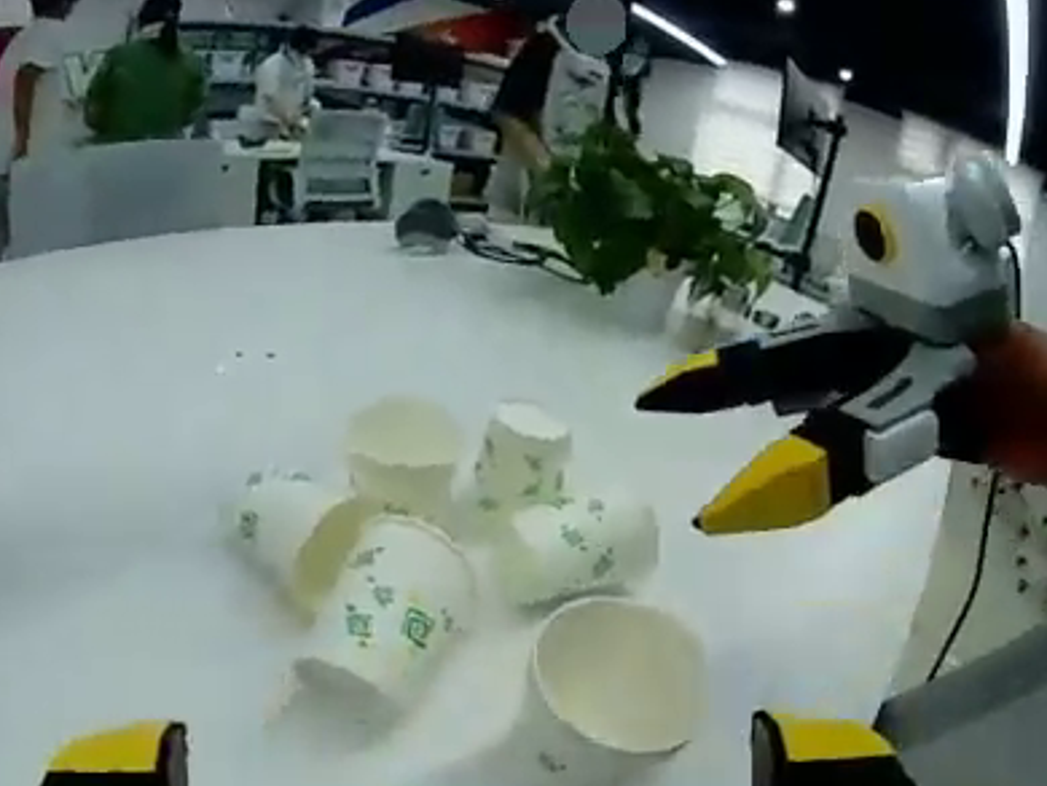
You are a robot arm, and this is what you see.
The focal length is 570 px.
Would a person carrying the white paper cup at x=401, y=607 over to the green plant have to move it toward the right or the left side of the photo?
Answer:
Right
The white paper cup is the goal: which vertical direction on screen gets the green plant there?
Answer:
Down
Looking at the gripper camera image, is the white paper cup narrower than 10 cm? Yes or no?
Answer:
Yes
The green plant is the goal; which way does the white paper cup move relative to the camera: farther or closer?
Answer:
Farther
